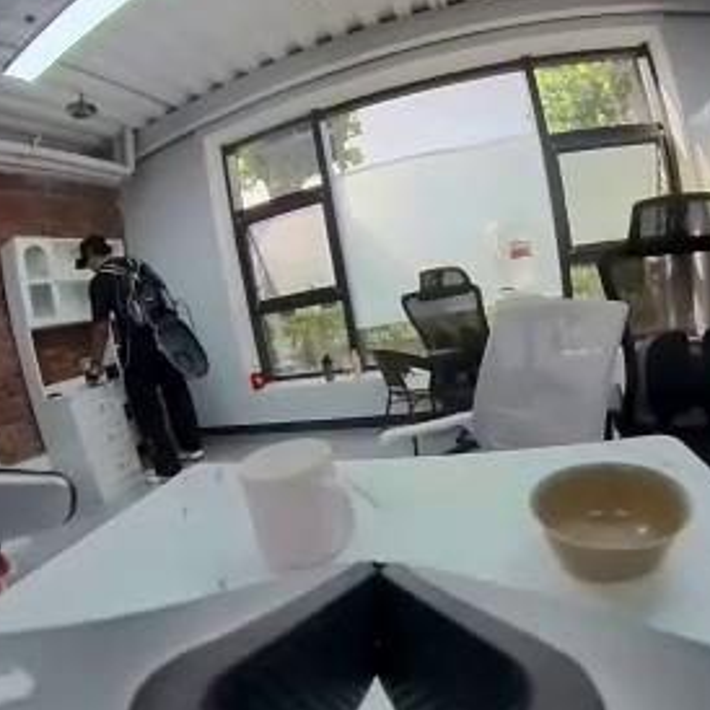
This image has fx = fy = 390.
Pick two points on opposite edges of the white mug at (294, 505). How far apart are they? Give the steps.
Physical size ≈ 8.1 cm
Edges: (252, 520), (343, 489)
Apparent size = √((343 − 252)² + (520 − 489)²) = 96 px
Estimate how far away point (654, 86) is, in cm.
211.8
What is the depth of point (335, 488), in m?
0.323
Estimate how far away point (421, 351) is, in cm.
300.1
